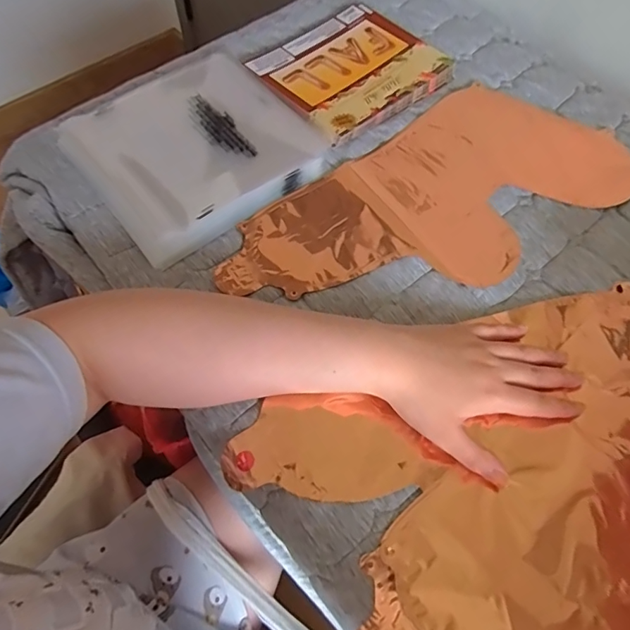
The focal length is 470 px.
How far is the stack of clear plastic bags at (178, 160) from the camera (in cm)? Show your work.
Endpoints: (108, 206), (279, 97)
Actual span: about 21.4 cm
Apparent span = sqrt((279 - 108)^2 + (206 - 97)^2) = 203 px
Distance from the camera = focal length * actual span / apparent span = 470 * 21.4 / 203 = 49.5 cm
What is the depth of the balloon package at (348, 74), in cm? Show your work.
Endpoints: (245, 65), (453, 62)
Actual span: about 25.1 cm
Apparent span = sqrt((453 - 245)^2 + (65 - 62)^2) = 208 px
Distance from the camera = focal length * actual span / apparent span = 470 * 25.1 / 208 = 56.7 cm
